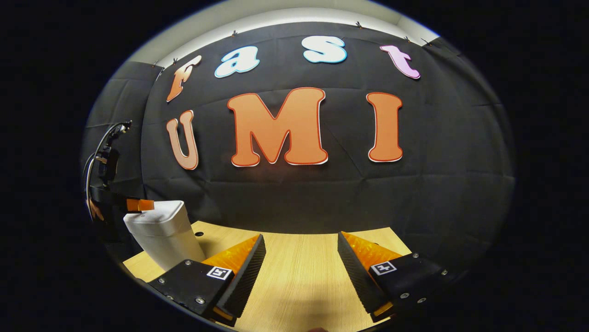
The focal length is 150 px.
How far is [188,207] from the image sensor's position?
0.68m

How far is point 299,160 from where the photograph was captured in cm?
51.7

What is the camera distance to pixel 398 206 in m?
0.53

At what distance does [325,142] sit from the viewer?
1.614 feet

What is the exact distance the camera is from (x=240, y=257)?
0.314 feet

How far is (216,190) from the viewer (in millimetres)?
608

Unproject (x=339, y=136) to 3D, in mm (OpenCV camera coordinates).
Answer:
(155, -132, 481)

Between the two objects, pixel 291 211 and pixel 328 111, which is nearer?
pixel 328 111

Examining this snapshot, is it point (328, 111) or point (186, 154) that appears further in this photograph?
point (186, 154)

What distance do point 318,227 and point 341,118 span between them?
51.5 centimetres

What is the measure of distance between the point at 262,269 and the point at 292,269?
107mm

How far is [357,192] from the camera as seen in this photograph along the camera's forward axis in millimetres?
532

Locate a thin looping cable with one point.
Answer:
[93, 157]

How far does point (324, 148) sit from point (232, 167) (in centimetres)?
37.0

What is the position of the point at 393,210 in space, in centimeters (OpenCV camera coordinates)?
(44.8, 20.8, 53.7)

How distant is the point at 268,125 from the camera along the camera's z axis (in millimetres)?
491

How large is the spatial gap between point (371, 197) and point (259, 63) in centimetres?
78.1
